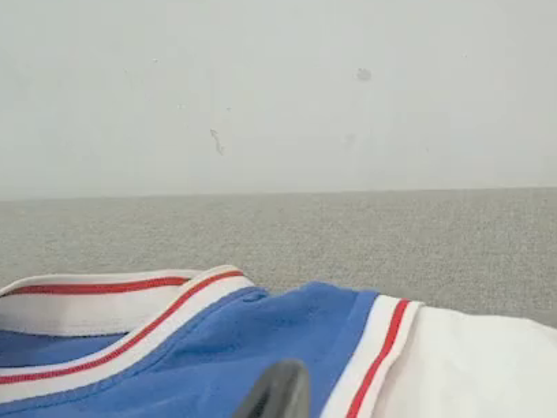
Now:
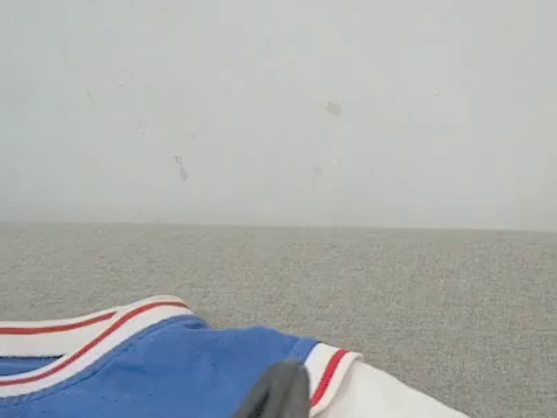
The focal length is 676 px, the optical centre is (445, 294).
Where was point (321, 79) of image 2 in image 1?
[351, 45]
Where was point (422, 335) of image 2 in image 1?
[462, 281]
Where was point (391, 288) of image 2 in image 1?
[429, 240]
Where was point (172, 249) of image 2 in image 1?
[213, 213]
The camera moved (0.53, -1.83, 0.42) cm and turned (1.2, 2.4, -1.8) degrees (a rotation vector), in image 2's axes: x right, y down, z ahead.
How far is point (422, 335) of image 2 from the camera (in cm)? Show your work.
Same point in image 1: (462, 281)
Lens distortion: small
Without the rotation = (462, 281) rotated by (-1.2, -2.4, 1.8) degrees = (434, 295)
Disparity in y = 295 - 335 = -40 px
Pixels from centre = 295 - 294 = 1 px
Depth = (focal length * move down - pixels from centre * move ahead) / disparity = (676 * (-1.83) - 1 * 0.42) / (-40) = (-1237.08 - 0.42) / (-40) = -1237.5 / (-40) = 30.9 cm
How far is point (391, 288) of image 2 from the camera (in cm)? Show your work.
Same point in image 1: (429, 240)
Lens distortion: small
Without the rotation = (429, 240) rotated by (-1.2, -2.4, 1.8) degrees = (402, 253)
Disparity in y = 253 - 288 = -35 px
Pixels from centre = 253 - 294 = -41 px
Depth = (focal length * move down - pixels from centre * move ahead) / disparity = (676 * (-1.83) - (-41) * 0.42) / (-35) = (-1237.08 - (-17.22)) / (-35) = -1219.86 / (-35) = 34.9 cm
